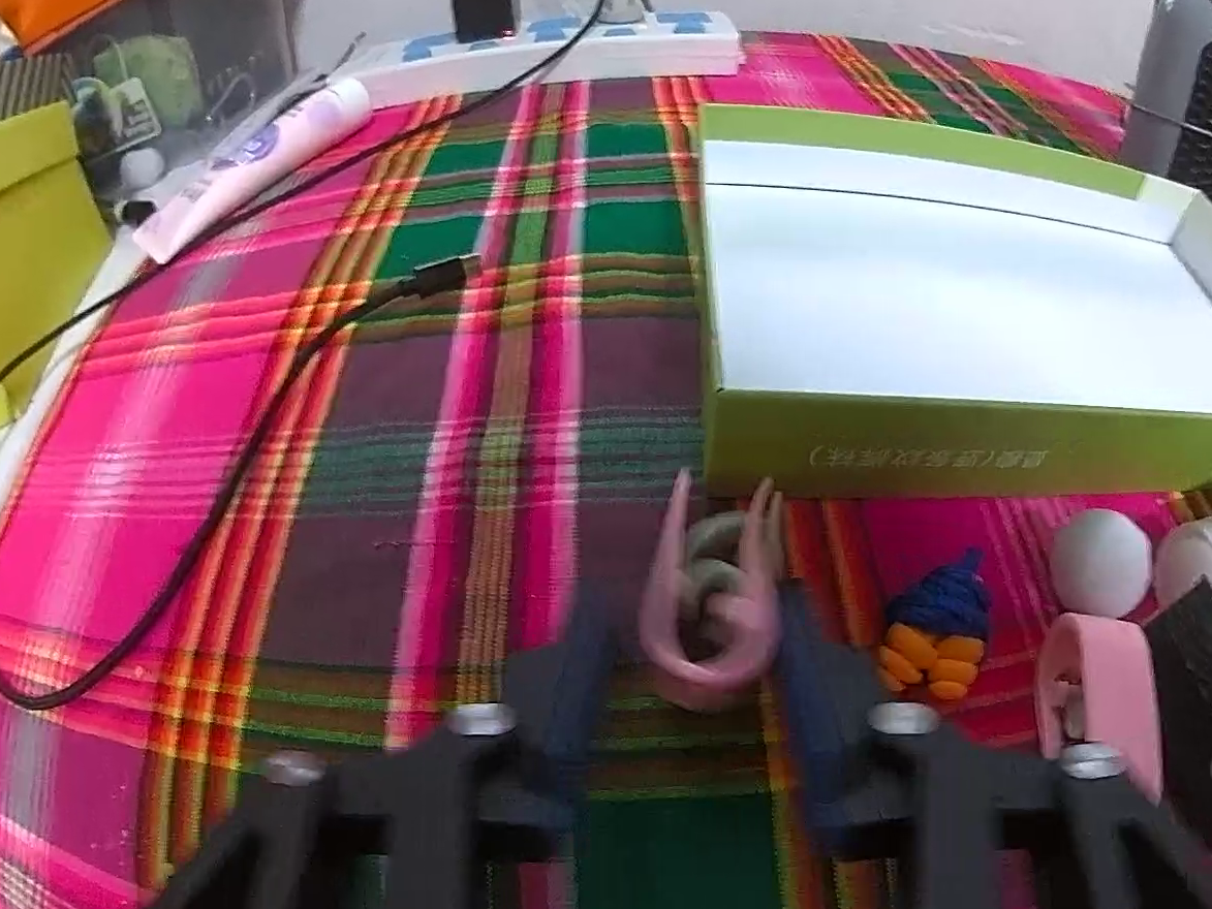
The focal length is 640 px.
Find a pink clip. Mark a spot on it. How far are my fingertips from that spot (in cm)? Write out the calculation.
Where the fingertips would meet: pixel (687, 601), depth ≈ 13.1 cm
Pink clip: pixel (738, 612), depth ≈ 10.9 cm
Ahead = object depth − fingertip depth = 10.9 − 13.1 = -2.2 cm
Right of the fingertips ≈ 0.9 cm
Down from the fingertips ≈ -0.4 cm
Total distance = √(ahead² + right² + down²) = √((-2.2)² + 0.9² + (-0.4)²) = 2.4 cm
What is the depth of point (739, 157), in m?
0.23
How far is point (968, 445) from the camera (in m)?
0.13
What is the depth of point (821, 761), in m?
0.07
